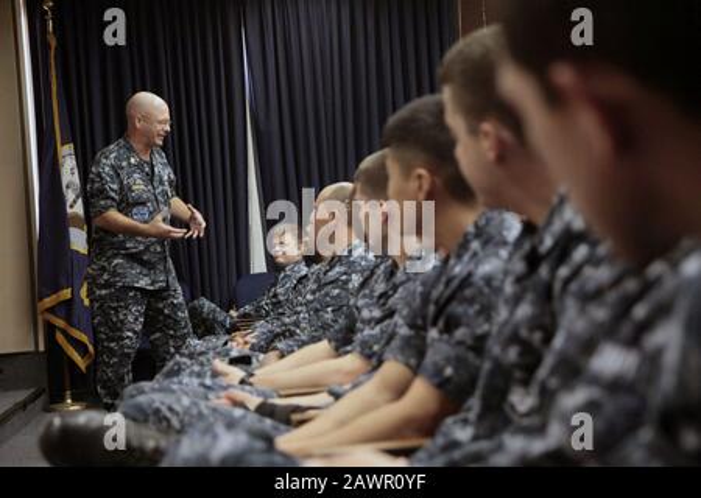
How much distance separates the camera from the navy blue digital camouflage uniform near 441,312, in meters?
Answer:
3.229 meters
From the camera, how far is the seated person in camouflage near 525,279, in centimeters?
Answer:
275.8 centimeters
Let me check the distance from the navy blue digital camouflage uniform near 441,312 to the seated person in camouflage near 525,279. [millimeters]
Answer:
498 millimeters
